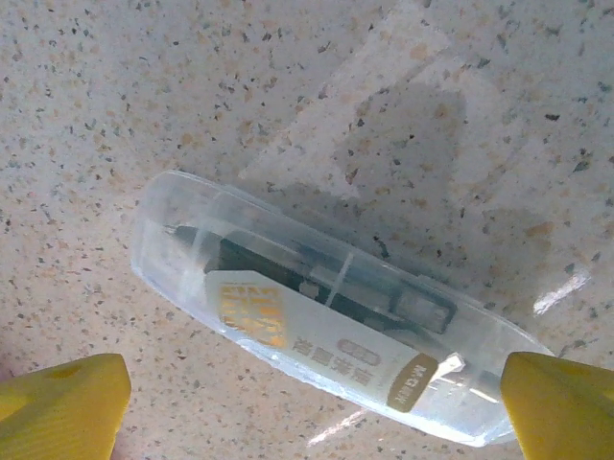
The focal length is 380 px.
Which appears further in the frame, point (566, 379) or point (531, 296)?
point (531, 296)

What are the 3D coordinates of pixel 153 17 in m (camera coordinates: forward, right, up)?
(0.118, -0.049, 0.069)

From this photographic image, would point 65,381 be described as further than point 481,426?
No

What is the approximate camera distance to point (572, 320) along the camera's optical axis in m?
0.112

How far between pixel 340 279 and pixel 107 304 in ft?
0.333

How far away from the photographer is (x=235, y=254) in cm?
11.6

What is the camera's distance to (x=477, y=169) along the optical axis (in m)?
0.107

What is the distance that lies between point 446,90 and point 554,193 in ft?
0.137

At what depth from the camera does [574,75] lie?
96mm

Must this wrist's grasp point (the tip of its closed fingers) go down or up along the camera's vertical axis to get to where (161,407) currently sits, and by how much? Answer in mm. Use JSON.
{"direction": "down", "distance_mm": 40}

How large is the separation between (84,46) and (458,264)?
0.143 metres

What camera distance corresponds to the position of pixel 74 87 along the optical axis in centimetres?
13.1

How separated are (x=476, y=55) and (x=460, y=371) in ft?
0.290

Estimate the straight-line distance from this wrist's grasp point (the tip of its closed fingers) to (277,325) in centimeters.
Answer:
2.3

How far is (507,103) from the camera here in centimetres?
10.1

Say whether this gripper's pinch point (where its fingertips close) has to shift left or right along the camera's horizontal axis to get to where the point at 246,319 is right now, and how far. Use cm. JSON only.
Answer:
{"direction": "left", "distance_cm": 2.0}

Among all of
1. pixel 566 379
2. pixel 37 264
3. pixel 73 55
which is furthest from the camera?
pixel 37 264

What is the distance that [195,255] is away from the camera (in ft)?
0.403

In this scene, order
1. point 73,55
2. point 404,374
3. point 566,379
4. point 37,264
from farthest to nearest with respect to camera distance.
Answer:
point 37,264 → point 73,55 → point 404,374 → point 566,379

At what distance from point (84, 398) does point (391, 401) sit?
0.260ft

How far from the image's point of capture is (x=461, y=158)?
0.353 ft

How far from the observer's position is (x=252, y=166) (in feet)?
0.403

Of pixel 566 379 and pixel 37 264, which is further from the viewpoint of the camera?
pixel 37 264

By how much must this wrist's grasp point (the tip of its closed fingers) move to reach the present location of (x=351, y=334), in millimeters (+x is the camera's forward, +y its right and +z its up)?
(15, 11, 6)

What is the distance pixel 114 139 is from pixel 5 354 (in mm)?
125

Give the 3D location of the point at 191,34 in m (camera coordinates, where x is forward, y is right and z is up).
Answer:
(0.117, -0.037, 0.062)

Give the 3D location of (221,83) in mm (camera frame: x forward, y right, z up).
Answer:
(118, -28, 48)
